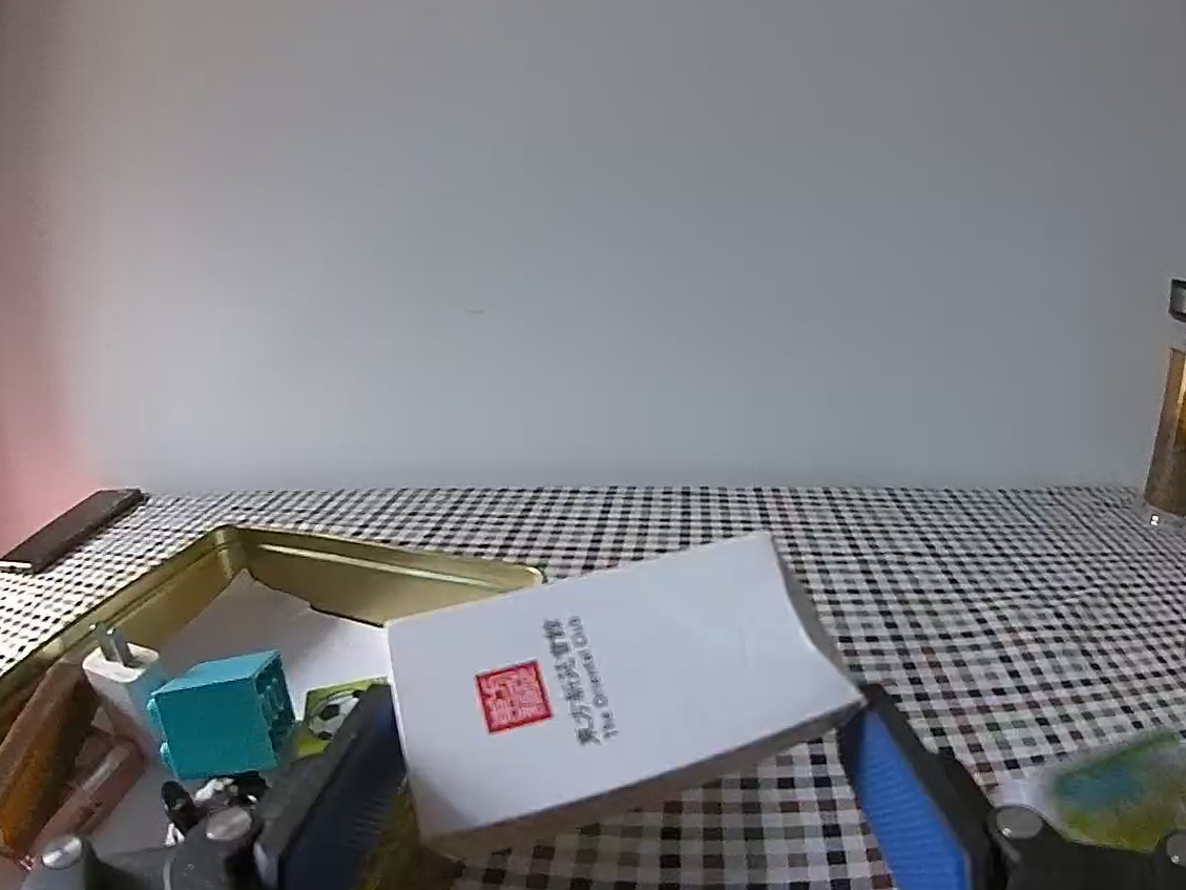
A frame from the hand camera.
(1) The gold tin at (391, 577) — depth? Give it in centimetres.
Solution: 28.4 centimetres
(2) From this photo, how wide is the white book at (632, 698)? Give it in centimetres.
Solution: 4.2 centimetres
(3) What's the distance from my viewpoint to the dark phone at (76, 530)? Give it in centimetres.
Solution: 39.7 centimetres
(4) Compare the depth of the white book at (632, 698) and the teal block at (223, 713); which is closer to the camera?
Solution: the white book
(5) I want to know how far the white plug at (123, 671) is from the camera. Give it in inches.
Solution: 7.0 inches
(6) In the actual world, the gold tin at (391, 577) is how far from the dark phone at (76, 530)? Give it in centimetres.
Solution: 37.3 centimetres
